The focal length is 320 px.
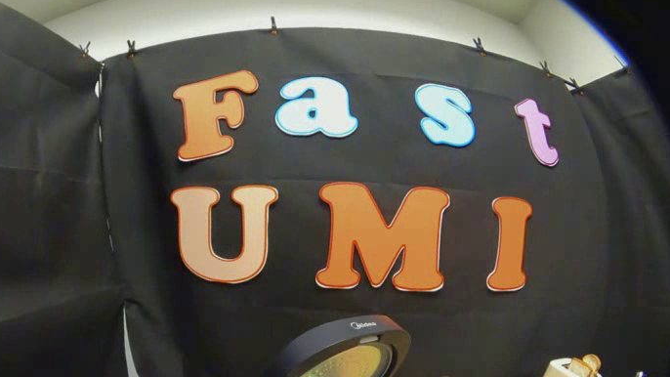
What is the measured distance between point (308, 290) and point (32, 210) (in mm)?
761

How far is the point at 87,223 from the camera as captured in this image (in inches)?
27.11

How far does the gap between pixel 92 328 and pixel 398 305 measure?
87.8cm

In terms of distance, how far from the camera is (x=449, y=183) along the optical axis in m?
0.883

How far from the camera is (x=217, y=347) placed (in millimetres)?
781

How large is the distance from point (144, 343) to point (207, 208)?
1.847 feet

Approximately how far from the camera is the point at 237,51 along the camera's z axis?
0.932 m

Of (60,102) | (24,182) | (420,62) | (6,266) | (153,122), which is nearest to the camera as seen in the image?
(6,266)

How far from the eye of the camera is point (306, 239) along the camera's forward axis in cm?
81.6

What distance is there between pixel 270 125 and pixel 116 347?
92.2 centimetres

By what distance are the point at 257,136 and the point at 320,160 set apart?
0.642ft

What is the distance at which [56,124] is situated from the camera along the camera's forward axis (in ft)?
2.022

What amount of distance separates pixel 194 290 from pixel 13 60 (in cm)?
96.9

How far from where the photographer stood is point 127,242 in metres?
0.794

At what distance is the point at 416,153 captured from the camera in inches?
35.17

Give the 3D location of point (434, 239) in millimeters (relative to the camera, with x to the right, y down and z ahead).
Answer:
(285, 143, 844)

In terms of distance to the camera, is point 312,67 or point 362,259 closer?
point 362,259

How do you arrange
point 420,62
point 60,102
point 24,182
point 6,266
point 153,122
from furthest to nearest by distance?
point 420,62, point 153,122, point 60,102, point 24,182, point 6,266

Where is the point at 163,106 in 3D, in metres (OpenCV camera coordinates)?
(-0.515, -0.328, 0.877)

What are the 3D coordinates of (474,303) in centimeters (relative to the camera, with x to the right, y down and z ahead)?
(44.8, 34.0, 82.5)

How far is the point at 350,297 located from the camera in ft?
2.618

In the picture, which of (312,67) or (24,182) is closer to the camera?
(24,182)

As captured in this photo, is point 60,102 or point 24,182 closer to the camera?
point 24,182
